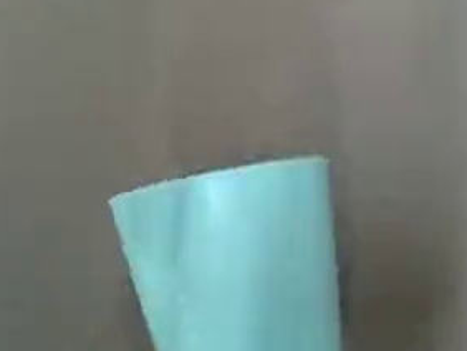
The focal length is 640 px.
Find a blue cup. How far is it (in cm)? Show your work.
Location: (227, 249)
Opposite edges: (147, 324), (337, 286)
Size in the image = sqrt((337 - 147)^2 + (324 - 286)^2) = 194 px
Real size: about 6.3 cm
Distance = focal length * real size / size in the image = 640 * 6.3 / 194 = 20.8 cm
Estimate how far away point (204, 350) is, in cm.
19.7
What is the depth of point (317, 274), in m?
0.205
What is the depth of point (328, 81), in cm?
26.0
